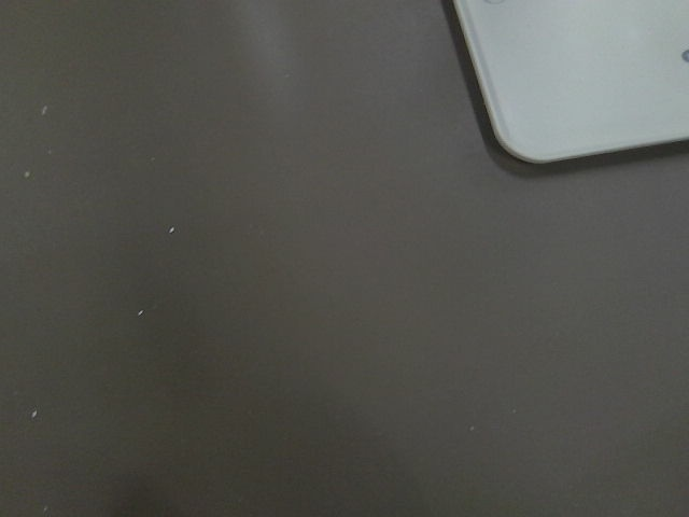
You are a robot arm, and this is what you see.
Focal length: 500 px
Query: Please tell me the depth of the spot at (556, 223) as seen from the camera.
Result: 0.386 meters
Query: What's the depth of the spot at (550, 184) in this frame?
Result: 0.394 meters
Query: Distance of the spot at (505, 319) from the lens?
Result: 0.363 meters
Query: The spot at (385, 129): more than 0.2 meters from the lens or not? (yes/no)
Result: Yes
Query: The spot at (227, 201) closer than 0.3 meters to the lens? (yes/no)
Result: No
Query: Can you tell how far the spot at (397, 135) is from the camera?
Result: 0.398 meters
